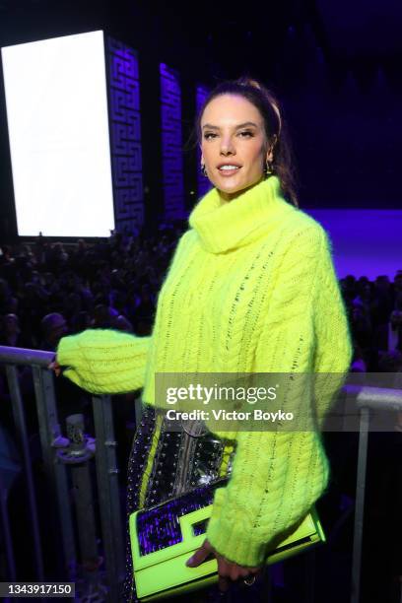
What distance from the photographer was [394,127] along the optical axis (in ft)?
74.9

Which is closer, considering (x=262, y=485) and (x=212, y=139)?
(x=262, y=485)

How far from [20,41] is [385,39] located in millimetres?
16177

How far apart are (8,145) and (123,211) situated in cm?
323

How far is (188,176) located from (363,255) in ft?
21.1

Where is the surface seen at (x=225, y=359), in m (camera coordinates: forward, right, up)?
(1.10, 0.05, -0.12)

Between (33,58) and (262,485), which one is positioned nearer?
(262,485)

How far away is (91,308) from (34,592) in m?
3.64

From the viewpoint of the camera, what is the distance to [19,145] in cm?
1210

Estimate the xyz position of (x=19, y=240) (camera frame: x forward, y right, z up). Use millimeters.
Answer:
(12797, -4533, 1511)

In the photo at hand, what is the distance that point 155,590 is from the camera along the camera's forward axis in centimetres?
114

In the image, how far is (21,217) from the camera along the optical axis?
12602 mm

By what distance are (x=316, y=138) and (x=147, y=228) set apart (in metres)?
13.6

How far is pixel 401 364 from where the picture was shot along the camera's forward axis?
303cm

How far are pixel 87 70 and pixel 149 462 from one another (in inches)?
446

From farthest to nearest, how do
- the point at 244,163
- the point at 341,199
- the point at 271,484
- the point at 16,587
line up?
1. the point at 341,199
2. the point at 16,587
3. the point at 244,163
4. the point at 271,484

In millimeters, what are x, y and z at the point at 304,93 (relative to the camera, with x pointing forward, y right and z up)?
(23344, 4729, 9480)

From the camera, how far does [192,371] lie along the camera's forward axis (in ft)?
4.01

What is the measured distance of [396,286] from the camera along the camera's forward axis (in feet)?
20.4

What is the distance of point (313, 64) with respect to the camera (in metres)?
23.0

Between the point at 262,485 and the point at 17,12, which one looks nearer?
the point at 262,485

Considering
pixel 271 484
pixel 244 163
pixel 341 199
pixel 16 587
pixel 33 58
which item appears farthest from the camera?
pixel 341 199

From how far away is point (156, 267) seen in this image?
25.9ft
